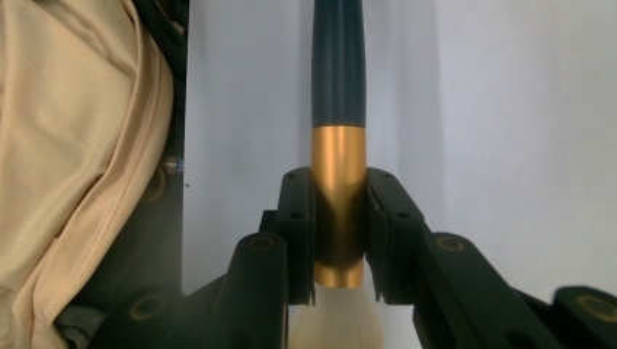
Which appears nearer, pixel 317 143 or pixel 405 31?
pixel 317 143

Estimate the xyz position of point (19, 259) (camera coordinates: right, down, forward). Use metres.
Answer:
(-0.172, 0.051, 0.188)

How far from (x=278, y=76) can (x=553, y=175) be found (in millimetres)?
134

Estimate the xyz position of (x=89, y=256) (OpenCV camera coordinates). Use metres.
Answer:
(-0.136, 0.052, 0.195)

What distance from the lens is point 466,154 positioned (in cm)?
14.3

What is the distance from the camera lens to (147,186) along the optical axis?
22.6cm

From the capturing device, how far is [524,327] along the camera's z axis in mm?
44

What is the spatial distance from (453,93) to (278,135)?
8.4 cm

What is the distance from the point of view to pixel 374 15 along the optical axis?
0.151 metres

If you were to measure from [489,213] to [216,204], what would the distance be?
13.1cm

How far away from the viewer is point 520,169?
0.139 metres

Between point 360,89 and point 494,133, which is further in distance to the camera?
point 494,133

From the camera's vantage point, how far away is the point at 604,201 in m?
0.134

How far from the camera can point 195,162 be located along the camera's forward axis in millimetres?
165

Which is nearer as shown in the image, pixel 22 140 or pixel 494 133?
pixel 494 133

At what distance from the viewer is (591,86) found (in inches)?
5.32

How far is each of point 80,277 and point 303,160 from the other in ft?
0.524

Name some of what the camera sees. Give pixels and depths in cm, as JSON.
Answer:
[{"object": "gold ferrule", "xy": [338, 167], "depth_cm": 7.9}]
